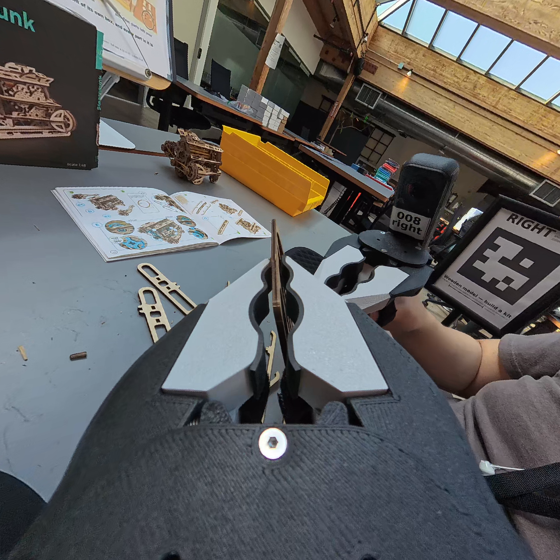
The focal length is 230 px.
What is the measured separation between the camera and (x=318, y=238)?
23.70 inches

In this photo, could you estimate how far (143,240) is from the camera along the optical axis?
0.947 feet

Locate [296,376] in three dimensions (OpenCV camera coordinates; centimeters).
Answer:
(0.5, 2.9, 7.1)

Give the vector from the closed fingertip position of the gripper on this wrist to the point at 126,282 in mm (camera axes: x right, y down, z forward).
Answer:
(-154, 17, 84)

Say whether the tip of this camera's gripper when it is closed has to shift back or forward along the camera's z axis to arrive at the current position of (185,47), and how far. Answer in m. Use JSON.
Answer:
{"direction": "forward", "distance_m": 2.309}

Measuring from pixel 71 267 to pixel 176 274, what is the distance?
0.09 meters

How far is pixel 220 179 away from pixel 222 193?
0.09m

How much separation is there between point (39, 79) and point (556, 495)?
63.7 centimetres

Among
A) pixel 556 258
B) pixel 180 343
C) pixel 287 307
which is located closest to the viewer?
pixel 180 343

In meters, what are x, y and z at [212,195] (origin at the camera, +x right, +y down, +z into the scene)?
(-0.143, -0.180, 0.498)

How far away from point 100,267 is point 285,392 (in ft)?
0.71

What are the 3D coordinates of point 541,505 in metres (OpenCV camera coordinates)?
(0.209, 0.180, 0.188)

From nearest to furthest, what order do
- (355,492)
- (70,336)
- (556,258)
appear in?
(355,492), (70,336), (556,258)

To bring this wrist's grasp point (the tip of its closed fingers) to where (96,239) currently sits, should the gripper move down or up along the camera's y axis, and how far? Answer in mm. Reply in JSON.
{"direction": "up", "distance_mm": 30}

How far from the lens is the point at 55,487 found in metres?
0.12

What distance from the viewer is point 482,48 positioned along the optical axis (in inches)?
191.03

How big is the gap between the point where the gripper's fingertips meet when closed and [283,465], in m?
0.12

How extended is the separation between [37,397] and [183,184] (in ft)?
1.39

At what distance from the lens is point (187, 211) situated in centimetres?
39.3

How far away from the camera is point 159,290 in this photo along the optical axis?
246mm

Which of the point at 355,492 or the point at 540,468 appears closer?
the point at 355,492

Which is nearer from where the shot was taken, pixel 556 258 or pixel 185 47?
pixel 556 258

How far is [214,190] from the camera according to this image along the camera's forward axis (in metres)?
0.52

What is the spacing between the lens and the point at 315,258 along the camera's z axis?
449 millimetres

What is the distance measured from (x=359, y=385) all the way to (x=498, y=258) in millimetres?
807

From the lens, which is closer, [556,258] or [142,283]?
[142,283]

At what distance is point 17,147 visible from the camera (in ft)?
0.92
